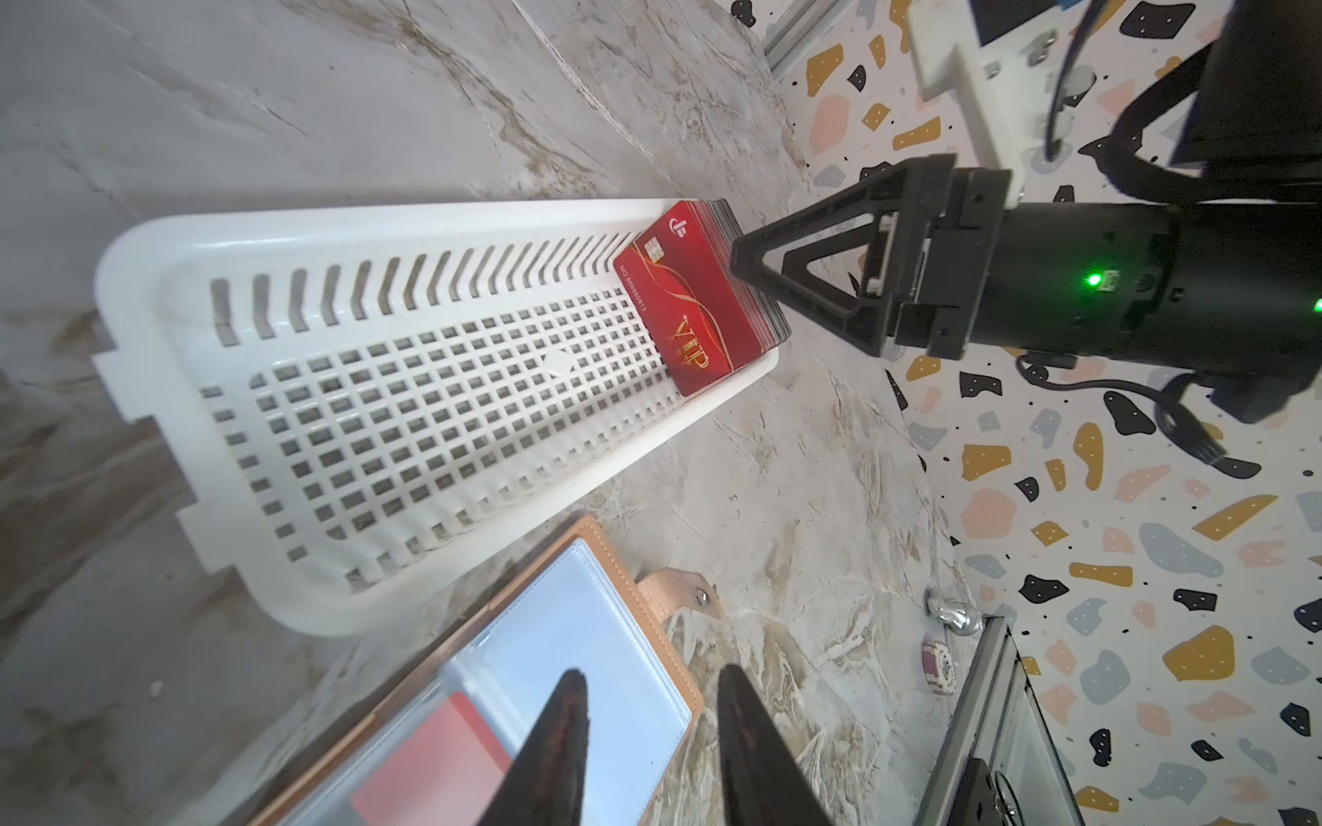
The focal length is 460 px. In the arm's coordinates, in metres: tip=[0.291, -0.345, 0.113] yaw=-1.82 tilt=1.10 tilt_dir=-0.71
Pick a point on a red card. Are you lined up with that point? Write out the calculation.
Red card: pixel (429, 758)
Going straight down, the gripper lands at: (476, 684)
Gap right in the image ~ -0.010 m
Gap up in the image ~ -0.020 m
Image right, in the arm's axes = (cos(yaw), sin(yaw)) = (cos(-1.82), sin(-1.82)) = (-0.247, -0.969)
Image up, in the arm's axes = (-sin(yaw), cos(yaw)) = (0.969, -0.247)
Move = gap right * image right + gap up * image up = -0.010 * (-0.247, -0.969) + (-0.020) * (0.969, -0.247) = (-0.017, 0.015) m
Target = tip + move = (0.291, -0.345) + (-0.017, 0.015) = (0.274, -0.330) m
Distance to move = sqrt((-0.017)**2 + 0.015**2) = 0.023 m
Lined up (within 0.02 m)? 0.023 >= 0.02, so no
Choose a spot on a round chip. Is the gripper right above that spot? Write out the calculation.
Round chip: pixel (938, 665)
Going straight down, the gripper lands at: (476, 684)
Gap right in the image ~ 0.390 m
Gap up in the image ~ 0.005 m
Image right, in the arm's axes = (cos(yaw), sin(yaw)) = (cos(-1.82), sin(-1.82)) = (-0.247, -0.969)
Image up, in the arm's axes = (-sin(yaw), cos(yaw)) = (0.969, -0.247)
Move = gap right * image right + gap up * image up = 0.390 * (-0.247, -0.969) + 0.005 * (0.969, -0.247) = (-0.091, -0.379) m
Target = tip + move = (0.291, -0.345) + (-0.091, -0.379) = (0.200, -0.724) m
Distance to move = sqrt((-0.091)**2 + (-0.379)**2) = 0.390 m
Lined up (within 0.02 m)? 0.390 >= 0.02, so no
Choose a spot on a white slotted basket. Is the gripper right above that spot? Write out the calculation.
White slotted basket: pixel (142, 287)
Going straight down, the gripper lands at: (476, 684)
Gap right in the image ~ -0.105 m
Gap up in the image ~ 0.076 m
Image right, in the arm's axes = (cos(yaw), sin(yaw)) = (cos(-1.82), sin(-1.82)) = (-0.247, -0.969)
Image up, in the arm's axes = (-sin(yaw), cos(yaw)) = (0.969, -0.247)
Move = gap right * image right + gap up * image up = -0.105 * (-0.247, -0.969) + 0.076 * (0.969, -0.247) = (0.100, 0.083) m
Target = tip + move = (0.291, -0.345) + (0.100, 0.083) = (0.391, -0.262) m
Distance to move = sqrt(0.100**2 + 0.083**2) = 0.130 m
Lined up (within 0.02 m)? 0.130 >= 0.02, so no
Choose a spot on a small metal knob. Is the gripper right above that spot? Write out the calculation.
Small metal knob: pixel (951, 619)
Going straight down, the gripper lands at: (476, 684)
Gap right in the image ~ 0.428 m
Gap up in the image ~ 0.041 m
Image right, in the arm's axes = (cos(yaw), sin(yaw)) = (cos(-1.82), sin(-1.82)) = (-0.247, -0.969)
Image up, in the arm's axes = (-sin(yaw), cos(yaw)) = (0.969, -0.247)
Move = gap right * image right + gap up * image up = 0.428 * (-0.247, -0.969) + 0.041 * (0.969, -0.247) = (-0.066, -0.425) m
Target = tip + move = (0.291, -0.345) + (-0.066, -0.425) = (0.225, -0.770) m
Distance to move = sqrt((-0.066)**2 + (-0.425)**2) = 0.430 m
Lined up (within 0.02 m)? 0.430 >= 0.02, so no
